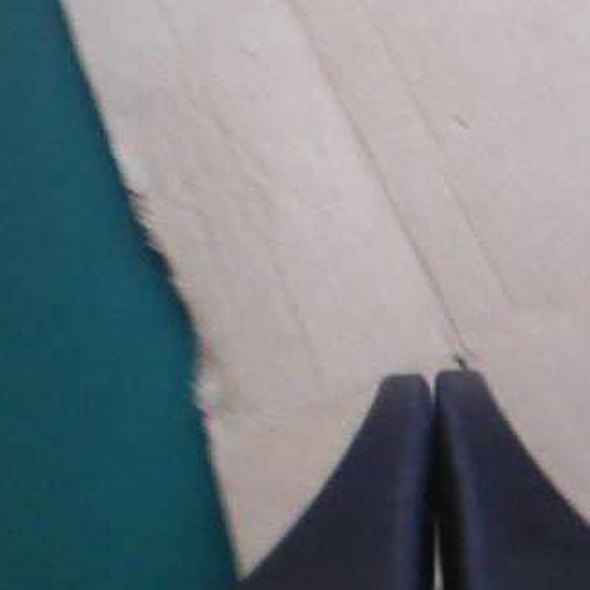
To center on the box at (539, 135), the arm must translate right.
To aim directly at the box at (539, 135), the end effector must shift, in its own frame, down.
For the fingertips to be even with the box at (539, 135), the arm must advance 261 mm.
